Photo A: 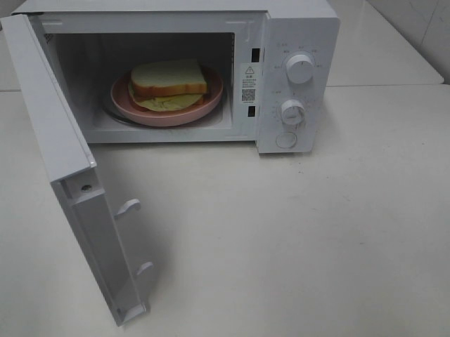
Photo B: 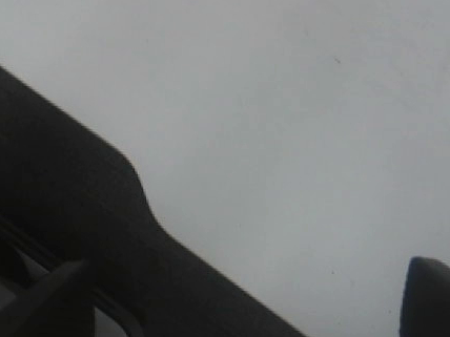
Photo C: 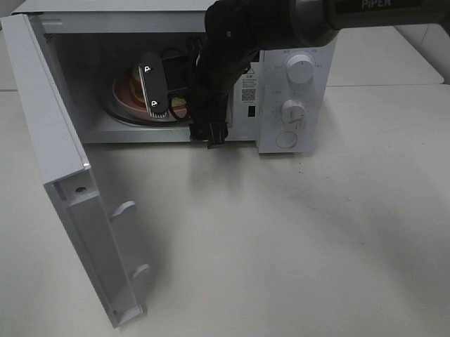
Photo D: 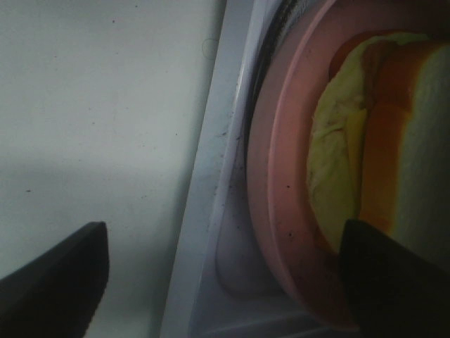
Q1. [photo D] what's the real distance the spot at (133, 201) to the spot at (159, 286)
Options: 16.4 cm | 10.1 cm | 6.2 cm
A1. 6.2 cm

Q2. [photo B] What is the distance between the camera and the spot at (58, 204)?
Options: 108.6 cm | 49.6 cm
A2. 108.6 cm

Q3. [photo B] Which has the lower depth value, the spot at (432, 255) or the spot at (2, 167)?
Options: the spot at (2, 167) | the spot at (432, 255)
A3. the spot at (432, 255)

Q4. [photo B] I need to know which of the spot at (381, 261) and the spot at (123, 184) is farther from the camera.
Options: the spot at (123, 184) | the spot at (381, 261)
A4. the spot at (123, 184)

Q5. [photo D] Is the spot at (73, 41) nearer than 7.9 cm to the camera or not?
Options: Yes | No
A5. No

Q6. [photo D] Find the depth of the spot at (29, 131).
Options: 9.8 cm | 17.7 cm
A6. 17.7 cm

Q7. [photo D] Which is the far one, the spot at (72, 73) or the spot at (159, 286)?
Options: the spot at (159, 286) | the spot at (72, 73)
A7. the spot at (159, 286)

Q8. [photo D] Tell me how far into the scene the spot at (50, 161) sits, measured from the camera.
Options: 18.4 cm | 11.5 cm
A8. 18.4 cm

